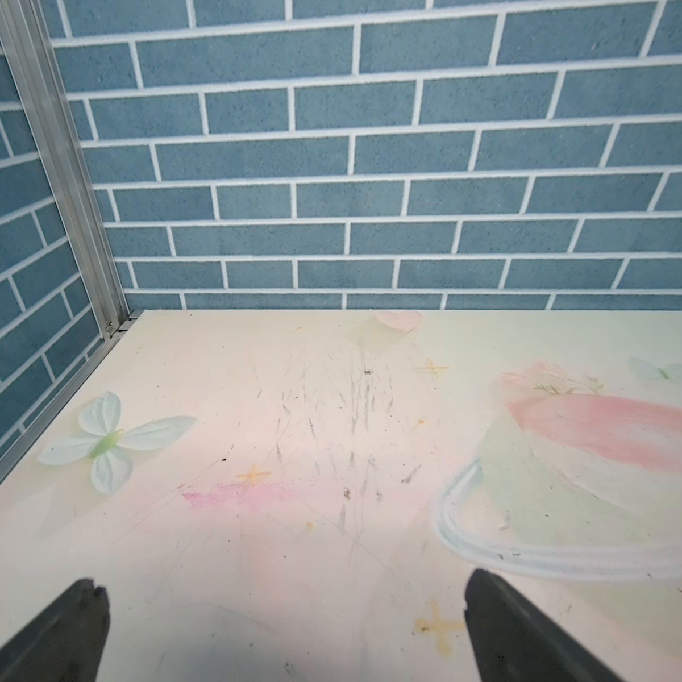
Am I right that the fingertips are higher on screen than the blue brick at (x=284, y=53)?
No.
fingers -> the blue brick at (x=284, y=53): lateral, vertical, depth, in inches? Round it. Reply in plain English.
Should be 0 inches to the left, 7 inches up and 15 inches forward.
